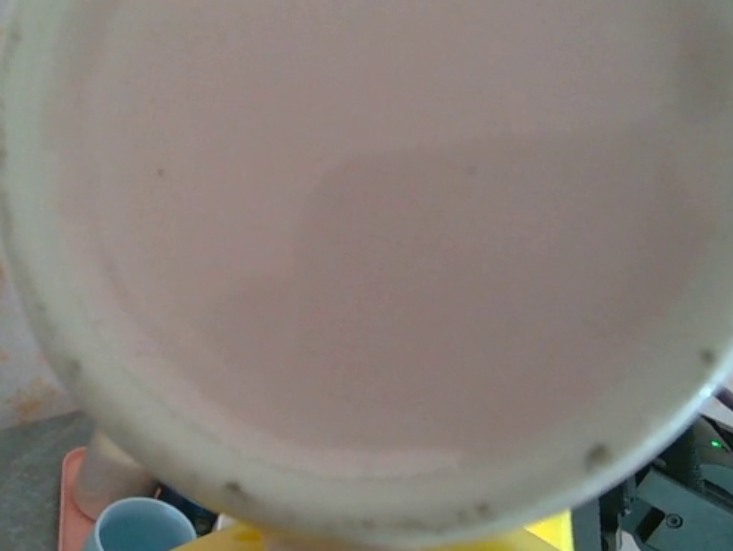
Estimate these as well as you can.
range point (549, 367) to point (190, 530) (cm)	55.6
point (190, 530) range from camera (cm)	52.2
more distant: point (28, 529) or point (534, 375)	point (28, 529)
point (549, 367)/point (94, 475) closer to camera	point (549, 367)
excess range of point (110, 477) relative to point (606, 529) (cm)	36.8
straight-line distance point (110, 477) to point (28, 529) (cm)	9.1
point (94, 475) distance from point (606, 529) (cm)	52.9
